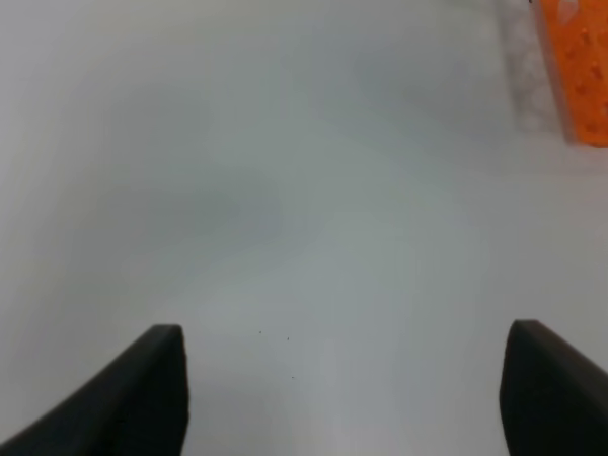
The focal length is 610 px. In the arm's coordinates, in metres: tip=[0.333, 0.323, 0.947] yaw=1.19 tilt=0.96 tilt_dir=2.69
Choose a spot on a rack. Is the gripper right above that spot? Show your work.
Rack: at (598, 61)
Going straight down, the gripper lands: below the picture
Error right in the picture ≈ 0.202 m
Error up in the picture ≈ 0.279 m
Picture right, in the arm's axes = (cos(yaw), sin(yaw)) = (cos(1.19), sin(1.19)) = (0.372, 0.928)
Picture up, in the arm's axes = (-sin(yaw), cos(yaw)) = (-0.928, 0.372)
Move = error right × picture right + error up × picture up = 0.202 × (0.372, 0.928) + 0.279 × (-0.928, 0.372) = (-0.184, 0.291) m
New position = tip + move = (0.333, 0.323) + (-0.184, 0.291) = (0.149, 0.614) m
Length of the move = √((-0.184)² + 0.291²) = 0.344 m
Lined up (within 0.02 m)? 0.344 ≥ 0.02, so no
